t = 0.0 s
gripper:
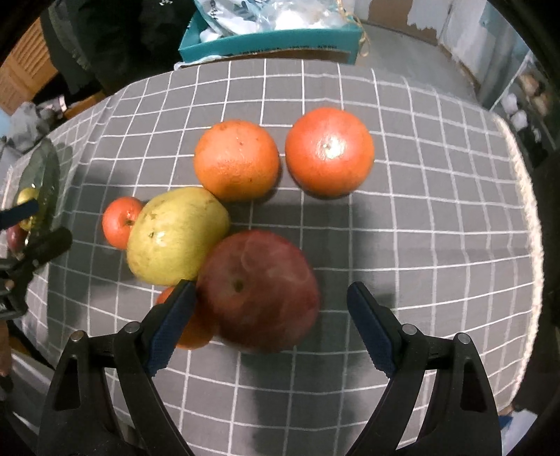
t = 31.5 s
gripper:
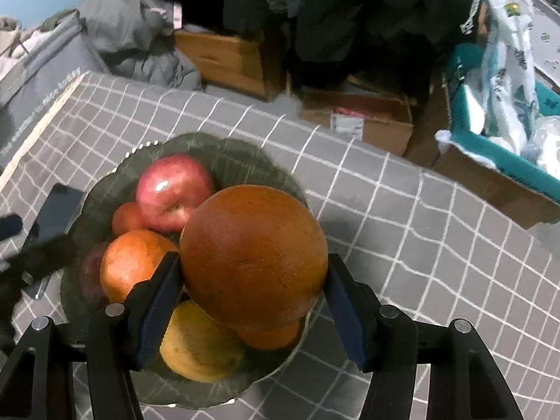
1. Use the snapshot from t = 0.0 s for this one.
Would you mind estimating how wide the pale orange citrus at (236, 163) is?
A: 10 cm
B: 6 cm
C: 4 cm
B
